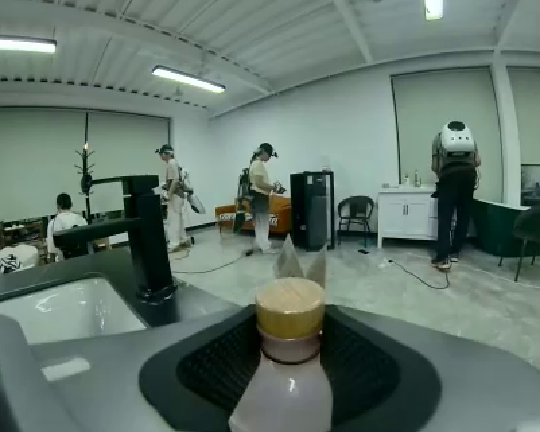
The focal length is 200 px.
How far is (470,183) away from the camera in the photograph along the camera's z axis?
1.390 m

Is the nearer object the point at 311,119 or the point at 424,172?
the point at 424,172

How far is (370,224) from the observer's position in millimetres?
2776

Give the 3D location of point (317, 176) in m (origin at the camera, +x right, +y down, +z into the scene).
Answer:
(0.586, -0.493, 2.478)

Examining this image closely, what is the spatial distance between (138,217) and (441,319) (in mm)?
1594

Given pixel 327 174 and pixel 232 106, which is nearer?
pixel 327 174

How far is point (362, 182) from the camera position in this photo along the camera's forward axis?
2.884m

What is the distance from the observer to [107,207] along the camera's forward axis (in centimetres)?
342.5

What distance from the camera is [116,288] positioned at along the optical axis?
1.038 feet

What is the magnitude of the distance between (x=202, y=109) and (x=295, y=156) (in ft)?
8.964

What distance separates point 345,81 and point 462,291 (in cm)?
325.6

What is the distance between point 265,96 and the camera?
12.073 feet

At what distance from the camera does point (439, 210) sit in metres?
1.596

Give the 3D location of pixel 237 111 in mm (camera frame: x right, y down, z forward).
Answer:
(-743, -2276, 4156)

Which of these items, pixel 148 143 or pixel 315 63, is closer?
pixel 315 63

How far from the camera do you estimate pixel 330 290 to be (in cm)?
159.7

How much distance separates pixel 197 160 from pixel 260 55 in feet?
8.992

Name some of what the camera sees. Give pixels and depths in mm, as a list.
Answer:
- chair (352, 217): 2788 mm
